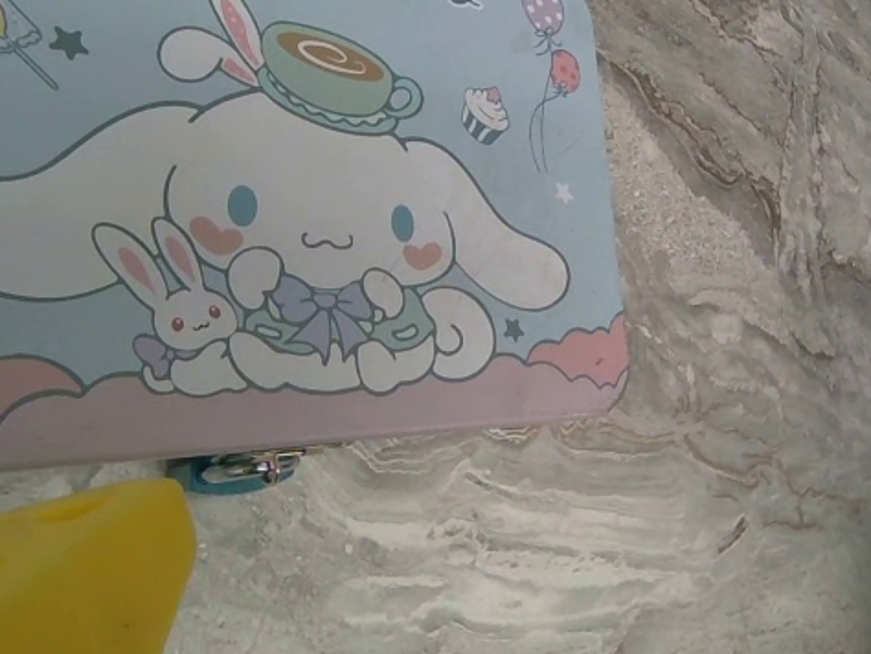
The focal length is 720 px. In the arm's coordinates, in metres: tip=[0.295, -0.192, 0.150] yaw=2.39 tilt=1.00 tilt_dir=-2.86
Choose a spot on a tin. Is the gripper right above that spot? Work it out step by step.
Tin: at (272, 173)
Where the gripper would land: (233, 517)
Error right in the picture ≈ -0.024 m (measured parallel to the ground, though from here the point appears right of the landing spot)
Error up in the picture ≈ 0.065 m
Picture right, in the arm's axes = (cos(yaw), sin(yaw)) = (cos(2.39), sin(2.39)) = (-0.731, 0.683)
Picture up, in the arm's axes = (-sin(yaw), cos(yaw)) = (-0.683, -0.731)
Move = error right * picture right + error up * picture up = -0.024 * (-0.731, 0.683) + 0.065 * (-0.683, -0.731) = (-0.027, -0.064) m
Target = tip + move = (0.295, -0.192) + (-0.027, -0.064) = (0.268, -0.256) m
Distance to move = sqrt((-0.027)^2 + (-0.064)^2) = 0.069 m
Lined up (within 0.02 m)? 0.069 >= 0.02, so no
